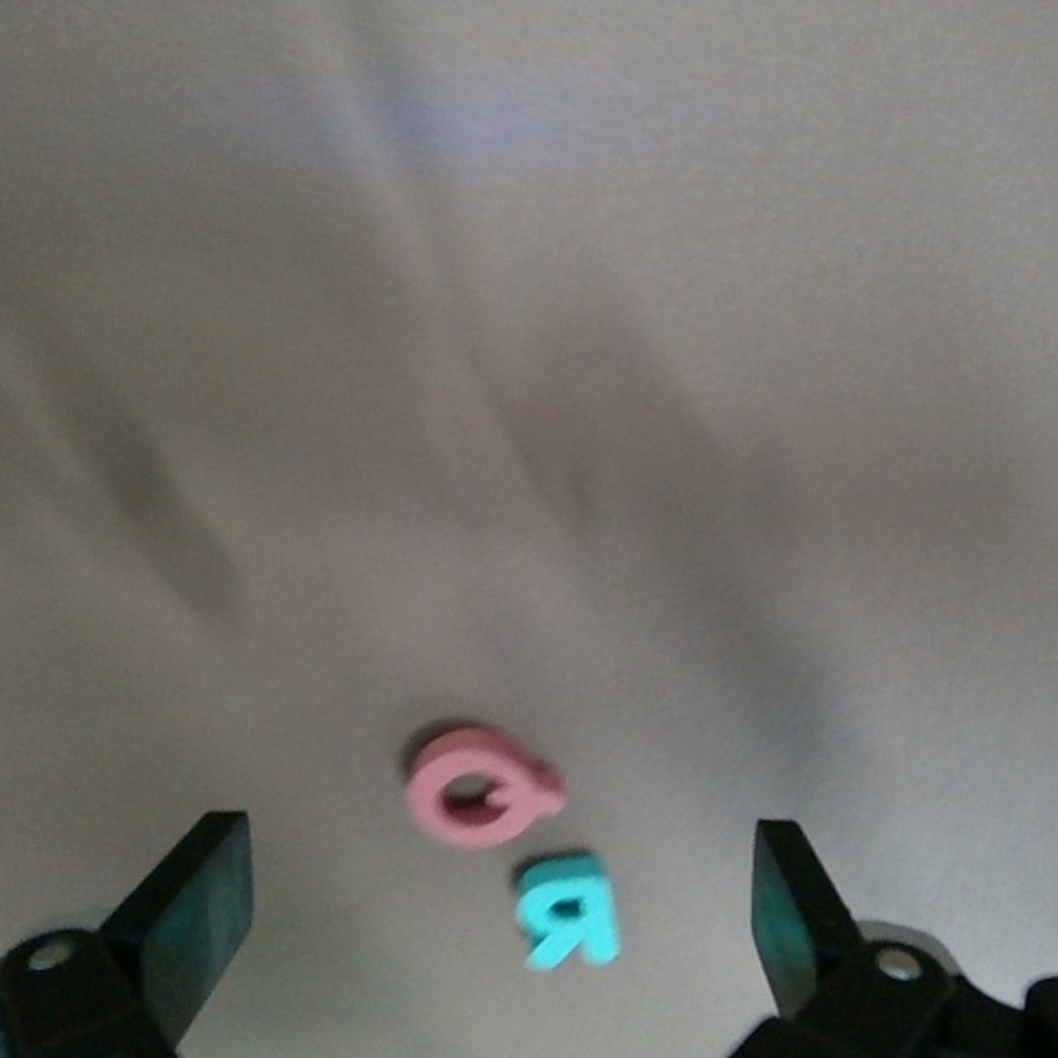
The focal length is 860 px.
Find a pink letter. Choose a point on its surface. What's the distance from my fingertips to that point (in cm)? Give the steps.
Where the fingertips would meet: at (504, 861), depth ≈ 16.4 cm
Pink letter: at (523, 794), depth ≈ 21.6 cm
Forward = object depth − fingertip depth = 21.6 − 16.4 = 5.2 cm
Right of the fingertips ≈ 0.2 cm
Down from the fingertips ≈ 0.2 cm
Distance = √(forward² + right² + down²) = √(5.2² + 0.2² + 0.2²) = 5.2 cm
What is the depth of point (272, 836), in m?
0.230
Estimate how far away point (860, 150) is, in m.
0.156
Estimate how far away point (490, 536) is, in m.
0.191
